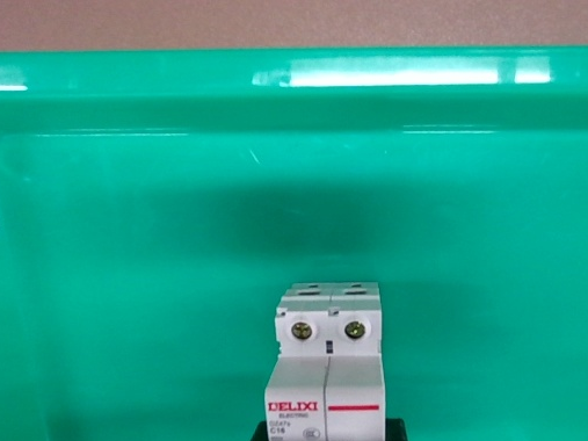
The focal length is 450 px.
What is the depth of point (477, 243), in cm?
18.5
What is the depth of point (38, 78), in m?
0.145
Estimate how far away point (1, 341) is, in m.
0.189
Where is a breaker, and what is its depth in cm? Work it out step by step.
Pixel: (325, 395)
Edges: (266, 405), (384, 405)
Apparent span = 384 − 266 = 118 px
Actual span ≈ 3.5 cm
Distance from the camera = focal length × actual span / apparent span = 450 × 3.5 / 118 = 13.3 cm
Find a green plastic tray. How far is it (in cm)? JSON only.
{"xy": [528, 196], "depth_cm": 17.9}
